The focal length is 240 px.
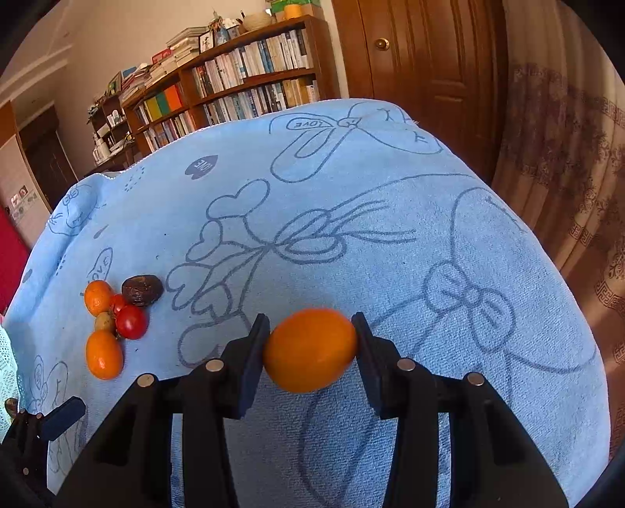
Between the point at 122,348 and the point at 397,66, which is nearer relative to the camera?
the point at 122,348

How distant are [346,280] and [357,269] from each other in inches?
0.48

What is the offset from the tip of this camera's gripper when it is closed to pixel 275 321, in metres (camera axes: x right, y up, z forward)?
(-0.023, -0.004, 0.021)

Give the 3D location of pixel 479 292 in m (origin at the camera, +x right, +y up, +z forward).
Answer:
(0.114, -0.023, 0.132)

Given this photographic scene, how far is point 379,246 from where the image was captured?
17.6cm

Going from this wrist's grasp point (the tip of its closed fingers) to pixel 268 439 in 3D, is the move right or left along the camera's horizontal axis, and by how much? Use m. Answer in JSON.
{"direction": "left", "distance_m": 0.023}

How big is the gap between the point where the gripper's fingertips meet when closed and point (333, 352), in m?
0.040

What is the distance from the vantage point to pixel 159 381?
0.204 ft

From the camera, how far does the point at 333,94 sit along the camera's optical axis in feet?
3.160

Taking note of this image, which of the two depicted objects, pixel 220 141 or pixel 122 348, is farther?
pixel 220 141

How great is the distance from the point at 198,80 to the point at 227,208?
4.528 feet

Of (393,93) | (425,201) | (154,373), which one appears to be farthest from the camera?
(393,93)

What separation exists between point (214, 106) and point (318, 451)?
5.062 ft

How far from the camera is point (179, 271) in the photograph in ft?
0.647

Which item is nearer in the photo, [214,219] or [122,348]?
[122,348]

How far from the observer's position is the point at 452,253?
158 millimetres

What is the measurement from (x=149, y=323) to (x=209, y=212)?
0.136 metres

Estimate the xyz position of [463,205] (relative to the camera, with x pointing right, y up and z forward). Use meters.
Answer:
(0.143, 0.049, 0.189)

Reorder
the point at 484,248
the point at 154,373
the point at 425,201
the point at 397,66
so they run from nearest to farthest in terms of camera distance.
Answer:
the point at 154,373
the point at 484,248
the point at 425,201
the point at 397,66

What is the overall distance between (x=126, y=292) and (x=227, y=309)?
3.82 inches

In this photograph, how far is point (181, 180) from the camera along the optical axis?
330mm

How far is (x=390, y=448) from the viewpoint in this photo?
0.087m

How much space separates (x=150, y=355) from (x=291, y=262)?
5.31 inches

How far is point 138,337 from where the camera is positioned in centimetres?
15.1

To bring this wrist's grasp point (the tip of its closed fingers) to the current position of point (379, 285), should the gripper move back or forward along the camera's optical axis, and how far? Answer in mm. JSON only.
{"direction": "forward", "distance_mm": 25}

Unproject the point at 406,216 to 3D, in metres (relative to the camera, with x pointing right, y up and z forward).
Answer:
(0.081, 0.035, 0.192)

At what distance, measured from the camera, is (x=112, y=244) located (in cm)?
25.7
